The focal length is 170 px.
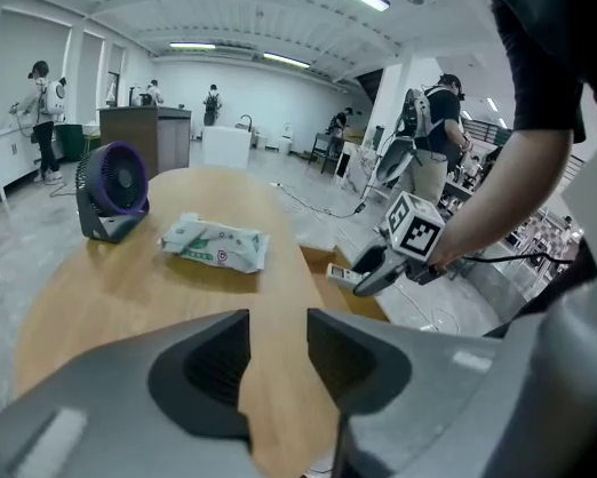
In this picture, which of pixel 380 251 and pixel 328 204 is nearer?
pixel 380 251

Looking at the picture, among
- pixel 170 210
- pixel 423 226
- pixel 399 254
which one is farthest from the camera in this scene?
pixel 170 210

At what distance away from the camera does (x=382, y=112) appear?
2901 millimetres

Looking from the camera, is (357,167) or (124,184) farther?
(357,167)

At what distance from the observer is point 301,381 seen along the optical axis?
0.604ft

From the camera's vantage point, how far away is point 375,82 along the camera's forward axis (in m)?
3.232

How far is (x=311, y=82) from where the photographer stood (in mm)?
3855

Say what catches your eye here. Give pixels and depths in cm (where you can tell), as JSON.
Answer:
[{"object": "wipes pack", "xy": [214, 244], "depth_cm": 27.2}, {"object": "fan", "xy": [113, 188]}]

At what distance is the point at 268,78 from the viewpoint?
11.629ft

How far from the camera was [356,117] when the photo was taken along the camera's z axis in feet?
15.764

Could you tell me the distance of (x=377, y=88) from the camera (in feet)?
11.000

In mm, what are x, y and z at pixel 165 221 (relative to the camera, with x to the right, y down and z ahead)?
(-320, -39, 342)

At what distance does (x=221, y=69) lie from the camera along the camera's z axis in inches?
121.68

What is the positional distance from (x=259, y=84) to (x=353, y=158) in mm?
3585

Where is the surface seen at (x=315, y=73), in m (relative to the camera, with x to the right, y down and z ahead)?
(0.642, -4.795, 3.805)

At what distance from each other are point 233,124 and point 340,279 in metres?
5.424

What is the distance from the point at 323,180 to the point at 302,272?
3.186 meters

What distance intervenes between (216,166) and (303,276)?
8.868ft
